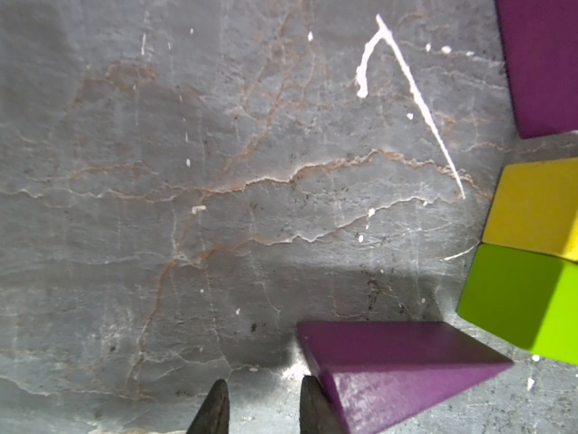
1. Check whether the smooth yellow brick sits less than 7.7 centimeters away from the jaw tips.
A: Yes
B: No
B
